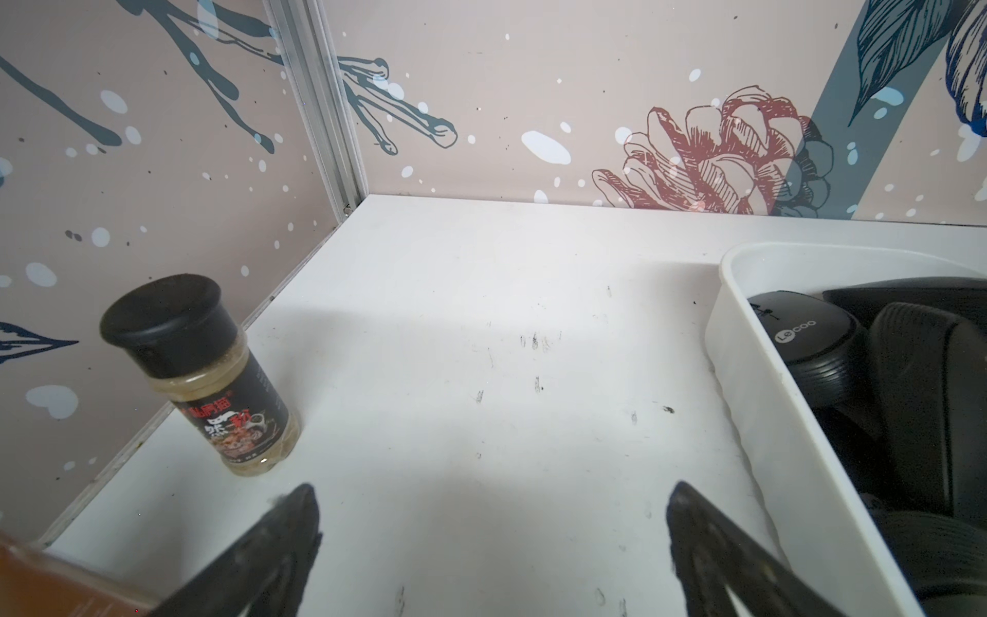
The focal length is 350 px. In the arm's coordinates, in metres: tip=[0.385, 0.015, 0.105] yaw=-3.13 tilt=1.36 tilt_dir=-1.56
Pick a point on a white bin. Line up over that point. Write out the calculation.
White bin: at (749, 407)
Going straight down, the gripper lands at: (495, 598)
Error right in the image ≈ 0.136 m
Error up in the image ≈ 0.066 m
Image right, in the arm's axes = (cos(yaw), sin(yaw)) = (cos(-3.13), sin(-3.13)) = (-1.000, -0.012)
Image up, in the arm's axes = (-sin(yaw), cos(yaw)) = (0.012, -1.000)
Move = error right · image right + error up · image up = 0.136 · (-1.000, -0.012) + 0.066 · (0.012, -1.000) = (-0.135, -0.068) m
Target = tip + move = (0.385, 0.015) + (-0.135, -0.068) = (0.250, -0.053) m
Length of the move = √((-0.135)² + (-0.068)²) = 0.151 m
Lined up already (within 0.02 m)? 0.151 ≥ 0.02, so no
